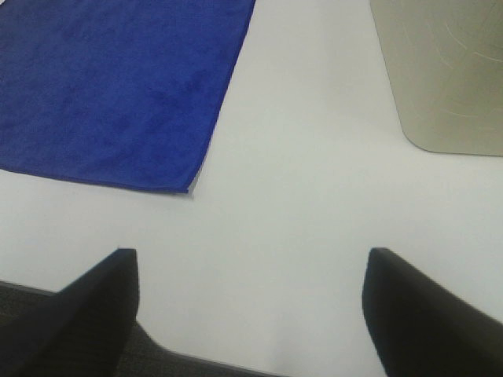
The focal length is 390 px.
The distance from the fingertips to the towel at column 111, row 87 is 37.6 centimeters.
